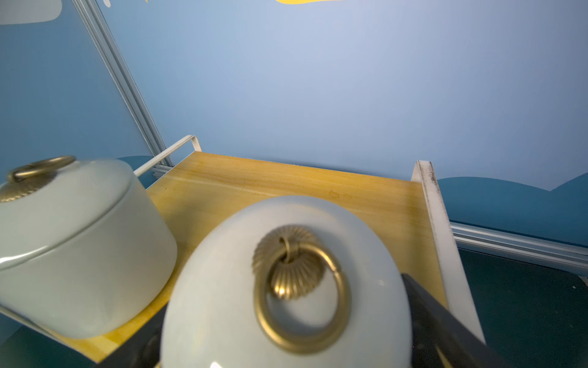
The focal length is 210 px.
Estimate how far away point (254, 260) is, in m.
0.066
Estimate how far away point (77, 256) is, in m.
0.099
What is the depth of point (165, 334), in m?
0.064
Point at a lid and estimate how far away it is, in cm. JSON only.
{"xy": [231, 323], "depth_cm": 5.7}
